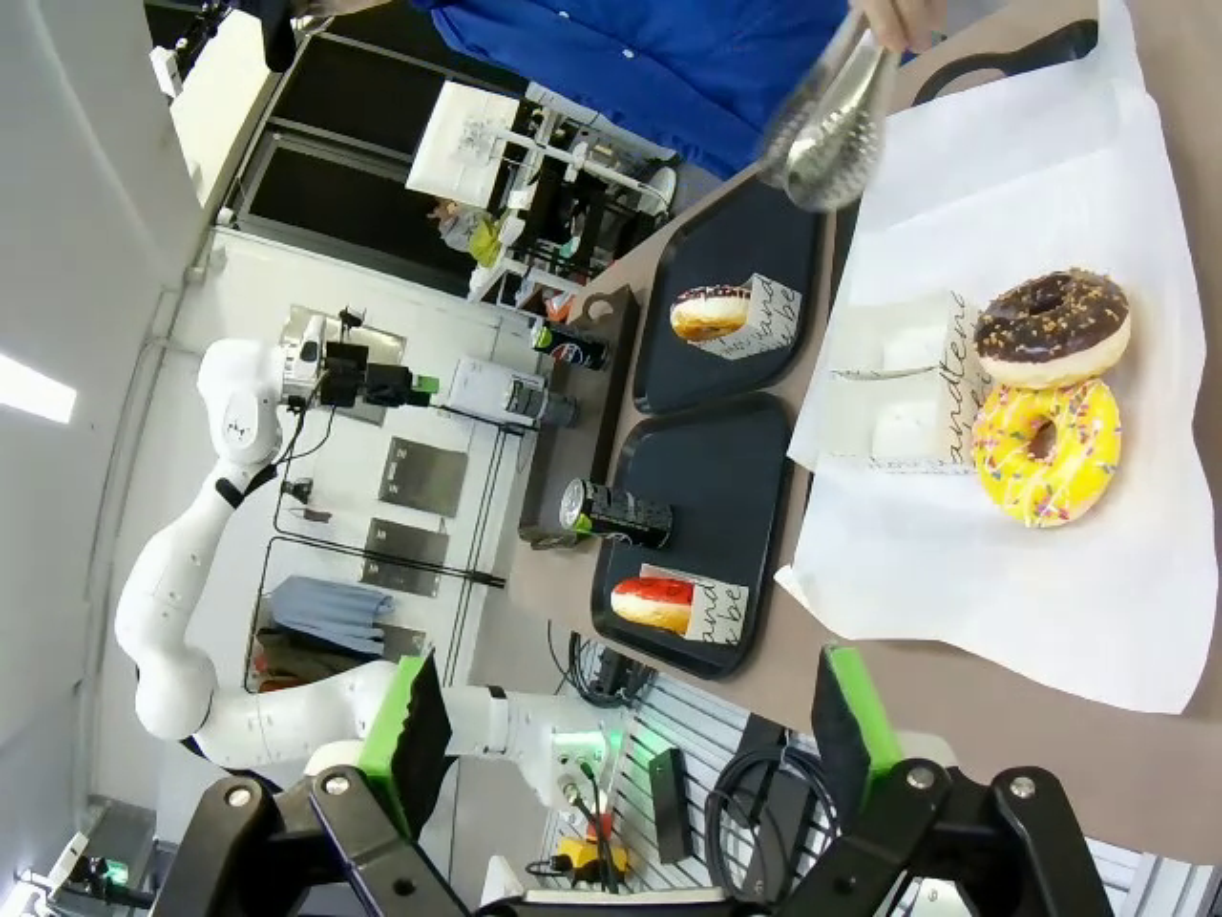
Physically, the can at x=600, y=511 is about 12.1 centimetres in length.
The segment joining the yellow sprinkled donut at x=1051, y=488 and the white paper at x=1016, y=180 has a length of 22.5 centimetres.
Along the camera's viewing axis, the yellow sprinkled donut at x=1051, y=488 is 30.5 centimetres out.
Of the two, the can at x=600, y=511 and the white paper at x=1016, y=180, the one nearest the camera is the white paper.
